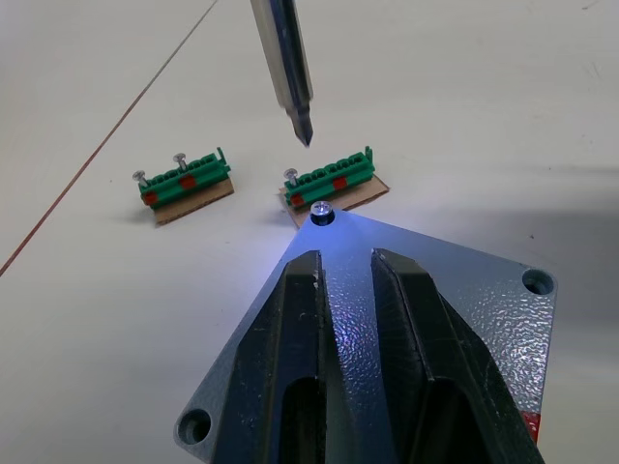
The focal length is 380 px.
camera-to-lid near (474, 296) distance	4 in
camera-to-spot at (145, 77) distance	12 in
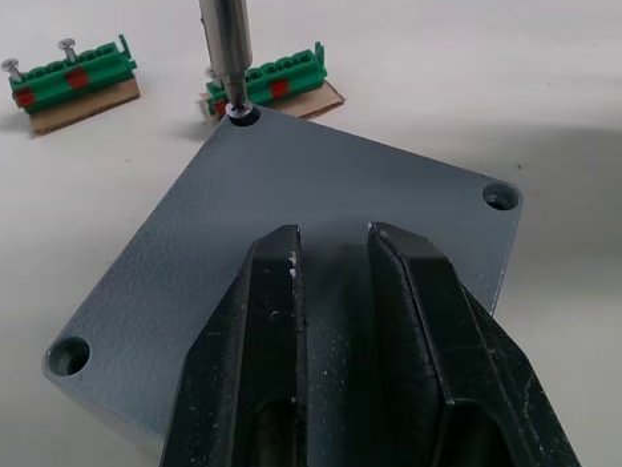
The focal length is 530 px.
camera-to-grey lid near (257, 213) distance	4 in
camera-to-spot at (136, 53) distance	9 in
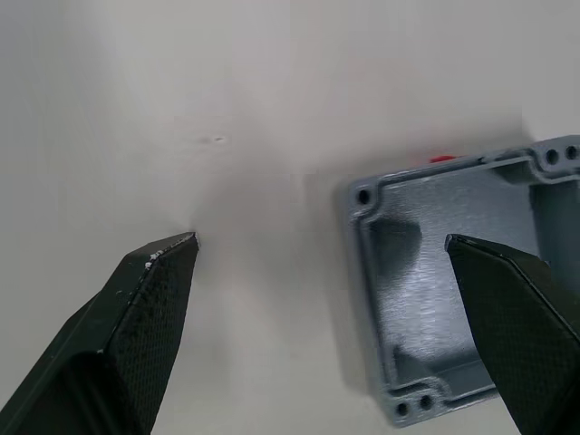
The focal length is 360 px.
camera-to-spot at (286, 333) distance	4 in
camera-to-spot at (408, 15) distance	5 in
